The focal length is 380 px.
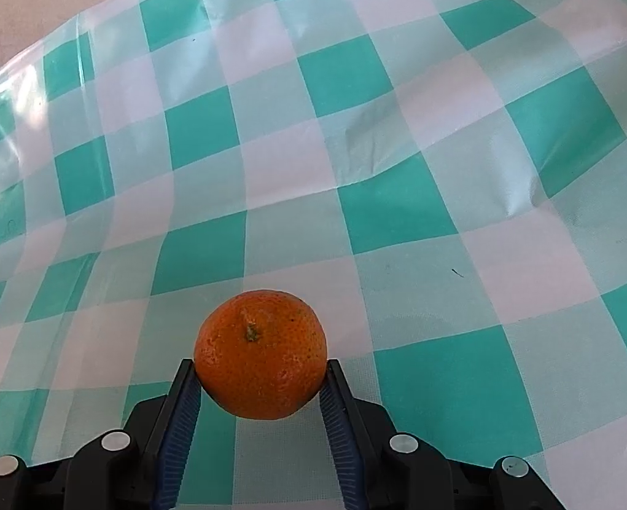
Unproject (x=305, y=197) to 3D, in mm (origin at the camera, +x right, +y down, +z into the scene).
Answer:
(-5, -35, 230)

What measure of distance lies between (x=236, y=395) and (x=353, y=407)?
3.3 centimetres

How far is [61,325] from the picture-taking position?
197mm

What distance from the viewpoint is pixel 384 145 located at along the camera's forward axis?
0.221m

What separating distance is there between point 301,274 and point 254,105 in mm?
144

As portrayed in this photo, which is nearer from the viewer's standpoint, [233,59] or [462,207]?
[462,207]

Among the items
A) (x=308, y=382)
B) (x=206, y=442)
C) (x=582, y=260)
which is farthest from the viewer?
(x=582, y=260)

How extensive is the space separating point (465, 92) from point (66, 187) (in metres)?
0.317

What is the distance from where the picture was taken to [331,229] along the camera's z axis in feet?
0.673

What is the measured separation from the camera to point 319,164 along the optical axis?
0.785 feet

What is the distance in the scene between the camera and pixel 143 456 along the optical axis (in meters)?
0.069

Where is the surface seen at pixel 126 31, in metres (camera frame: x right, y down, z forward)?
(-0.156, -0.201, 0.261)

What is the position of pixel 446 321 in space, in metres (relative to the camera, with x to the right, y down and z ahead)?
(0.056, 0.027, 0.151)

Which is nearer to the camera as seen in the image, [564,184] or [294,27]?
[564,184]

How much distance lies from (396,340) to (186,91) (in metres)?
0.245

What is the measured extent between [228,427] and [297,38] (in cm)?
26.3

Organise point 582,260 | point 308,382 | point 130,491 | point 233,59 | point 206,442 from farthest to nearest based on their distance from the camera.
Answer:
point 233,59 → point 582,260 → point 206,442 → point 308,382 → point 130,491

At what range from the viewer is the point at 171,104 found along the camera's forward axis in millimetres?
273

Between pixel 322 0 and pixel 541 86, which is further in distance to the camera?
pixel 322 0

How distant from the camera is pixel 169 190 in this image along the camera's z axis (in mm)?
263

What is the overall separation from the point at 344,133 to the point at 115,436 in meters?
0.220

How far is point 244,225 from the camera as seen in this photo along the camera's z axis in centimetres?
22.3

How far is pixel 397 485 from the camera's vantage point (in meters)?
0.069
